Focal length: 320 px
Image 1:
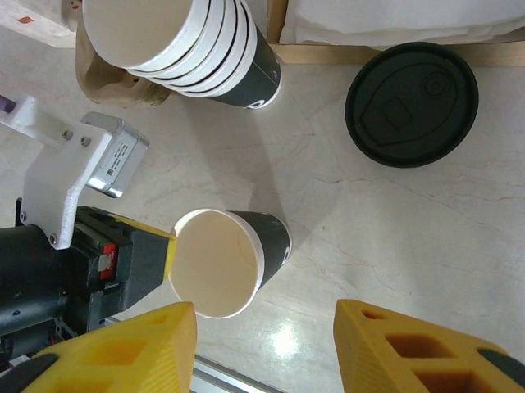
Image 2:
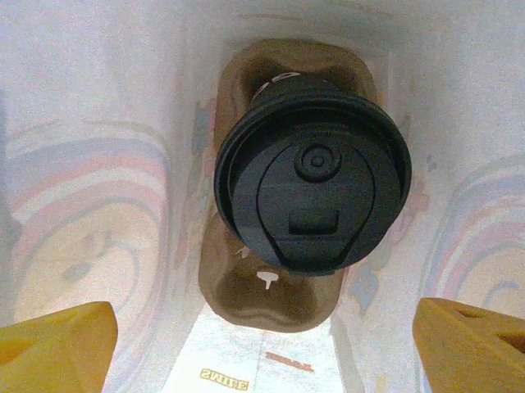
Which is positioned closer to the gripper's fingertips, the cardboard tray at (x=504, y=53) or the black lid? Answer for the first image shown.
The black lid.

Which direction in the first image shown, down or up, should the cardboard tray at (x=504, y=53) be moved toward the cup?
Down.

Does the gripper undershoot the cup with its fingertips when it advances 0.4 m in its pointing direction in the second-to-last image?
No.

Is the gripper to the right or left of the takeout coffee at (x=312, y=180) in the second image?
Left.

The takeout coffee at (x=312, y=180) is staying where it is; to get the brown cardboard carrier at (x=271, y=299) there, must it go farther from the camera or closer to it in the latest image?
Closer.

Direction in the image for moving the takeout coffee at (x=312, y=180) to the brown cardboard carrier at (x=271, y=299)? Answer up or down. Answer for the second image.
Down.

